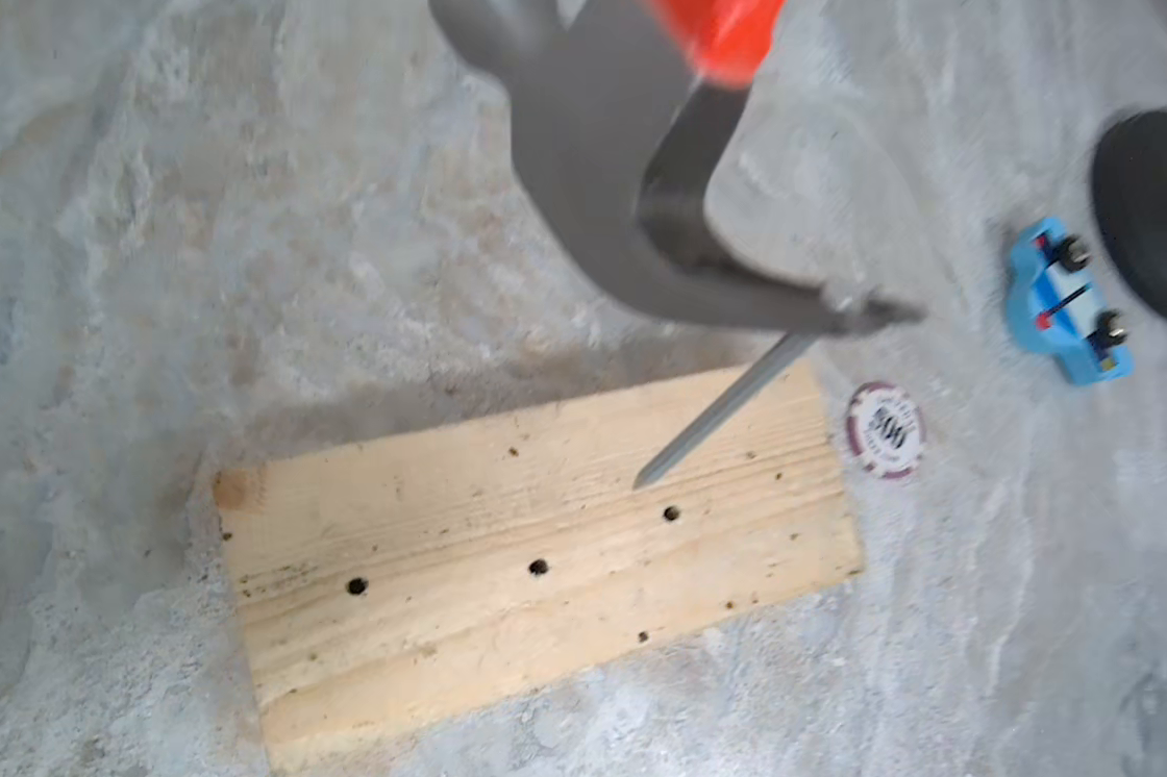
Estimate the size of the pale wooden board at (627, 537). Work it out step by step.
Real size ≈ 19.2 cm
Opposite edges: (243, 624), (843, 489)
Size in pixels = √((843 - 243)² + (624 - 489)²) = 615 px
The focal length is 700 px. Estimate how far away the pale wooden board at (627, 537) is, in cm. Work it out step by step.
Depth = focal length · real size / size in pixels = 700 · 19.2 / 615 = 21.9 cm
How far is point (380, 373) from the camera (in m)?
0.24
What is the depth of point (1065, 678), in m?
0.32
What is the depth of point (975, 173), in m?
0.34
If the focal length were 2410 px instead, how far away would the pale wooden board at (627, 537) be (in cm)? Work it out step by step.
Depth = focal length · real size / size in pixels = 2410 · 19.2 / 615 = 75.2 cm
